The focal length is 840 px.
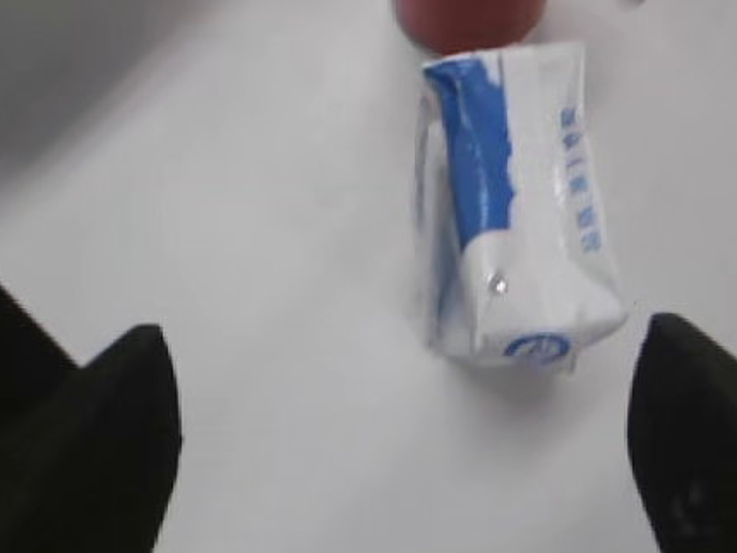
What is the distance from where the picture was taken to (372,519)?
267mm

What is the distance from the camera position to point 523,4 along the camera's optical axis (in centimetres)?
24.8

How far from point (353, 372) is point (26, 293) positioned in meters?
0.108

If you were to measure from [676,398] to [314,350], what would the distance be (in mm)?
179

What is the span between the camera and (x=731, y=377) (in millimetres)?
99

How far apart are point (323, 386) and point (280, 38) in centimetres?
12.0

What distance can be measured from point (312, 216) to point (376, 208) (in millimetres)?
21

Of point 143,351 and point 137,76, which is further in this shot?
point 137,76

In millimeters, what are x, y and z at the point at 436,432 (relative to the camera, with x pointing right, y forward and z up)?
(22, 269, -49)

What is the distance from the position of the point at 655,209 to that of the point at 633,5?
0.240 feet

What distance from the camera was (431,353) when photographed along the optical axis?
27.3 centimetres

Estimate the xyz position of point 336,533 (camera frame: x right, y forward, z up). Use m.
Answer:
(-0.009, 0.266, -0.078)

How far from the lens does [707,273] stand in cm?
27.3

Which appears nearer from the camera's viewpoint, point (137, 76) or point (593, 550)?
point (593, 550)

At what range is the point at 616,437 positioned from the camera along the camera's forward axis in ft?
0.877

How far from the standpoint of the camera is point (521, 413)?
0.883 feet

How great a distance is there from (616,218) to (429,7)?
0.093 m

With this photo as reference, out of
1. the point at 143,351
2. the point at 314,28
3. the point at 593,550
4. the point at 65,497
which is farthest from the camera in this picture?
the point at 314,28

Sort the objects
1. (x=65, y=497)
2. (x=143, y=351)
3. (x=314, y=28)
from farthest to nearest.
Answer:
(x=314, y=28) > (x=143, y=351) > (x=65, y=497)

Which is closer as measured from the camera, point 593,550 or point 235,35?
point 593,550

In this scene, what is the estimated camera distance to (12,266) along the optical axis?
28.1 cm

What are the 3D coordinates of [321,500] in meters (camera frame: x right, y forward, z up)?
(-0.014, 0.268, -0.069)

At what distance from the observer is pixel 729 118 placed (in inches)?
10.96
